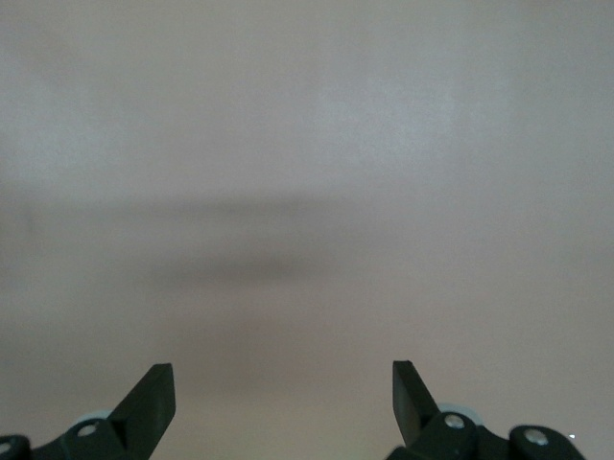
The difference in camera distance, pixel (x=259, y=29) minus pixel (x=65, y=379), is -13.0 cm.
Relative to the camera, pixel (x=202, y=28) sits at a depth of 52.4 cm.
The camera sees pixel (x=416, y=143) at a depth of 53.9 cm.
